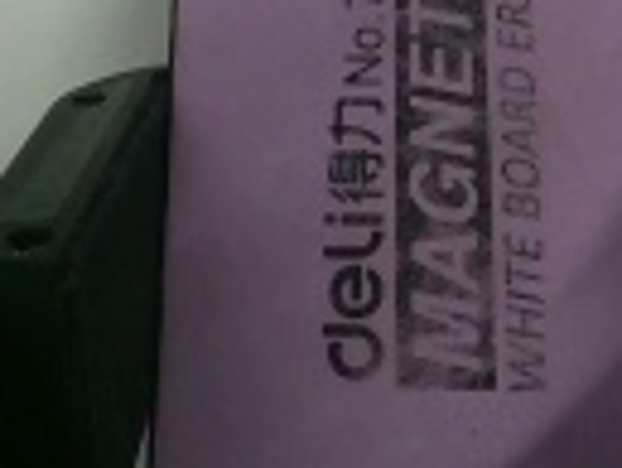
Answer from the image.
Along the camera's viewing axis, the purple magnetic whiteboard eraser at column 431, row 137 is 86mm out.
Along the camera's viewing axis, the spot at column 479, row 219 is 85mm out.
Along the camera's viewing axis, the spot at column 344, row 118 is 87mm out.
